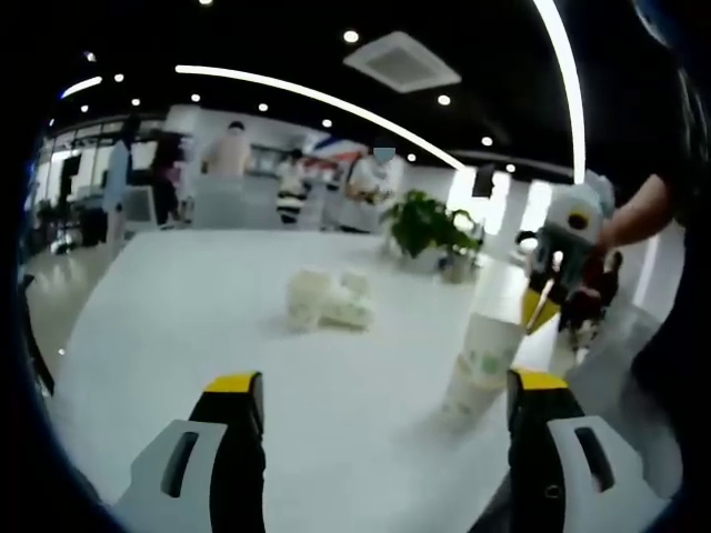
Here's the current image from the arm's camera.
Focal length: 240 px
> Under 2.3 m from the camera, the spot at pixel <442, 257>? Yes or no?
Yes.
> whether the spot at pixel <506, 162> is farther from the viewer than the spot at pixel <521, 329>
Yes or no?
Yes.
> How far does the camera sit from the spot at pixel <322, 167>? Reply in plain English.
Roughly 4.92 m from the viewpoint.
> the depth at the spot at pixel <537, 108>? Reply in plain English.
Close to 2.05 m.
> Tell me the distance between the camera and the spot at pixel <342, 166>. Reply in plain English.
Its depth is about 5.18 m.
> Camera distance of the spot at pixel <477, 163>? Reply in plain English.
Maybe 4.82 m.
> How far is the spot at pixel <322, 167> from the spot at pixel <477, 163>? Reply in plain English.
About 3.59 m, straight-line.
> What distance separates the spot at pixel <442, 257> from the spot at pixel <537, 108>? Reply in plain English.
It's about 3.03 m.
